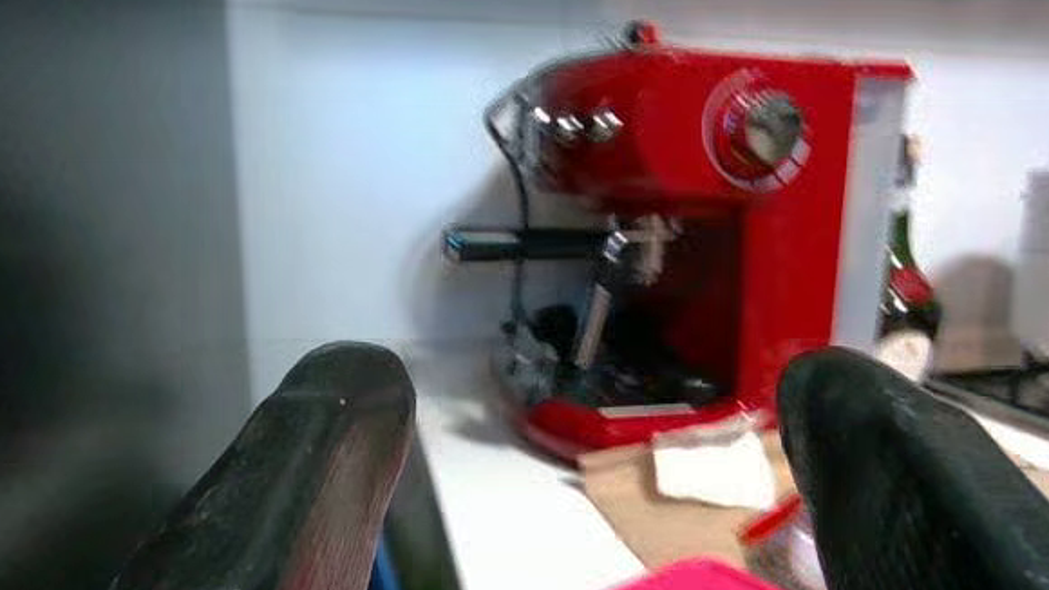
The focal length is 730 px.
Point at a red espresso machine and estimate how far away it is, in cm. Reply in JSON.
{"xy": [735, 172], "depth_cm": 46.7}
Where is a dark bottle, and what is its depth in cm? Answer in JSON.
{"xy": [912, 310], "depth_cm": 65.1}
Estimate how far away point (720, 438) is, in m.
0.469
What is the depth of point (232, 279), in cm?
58.5
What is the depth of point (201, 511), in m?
0.062
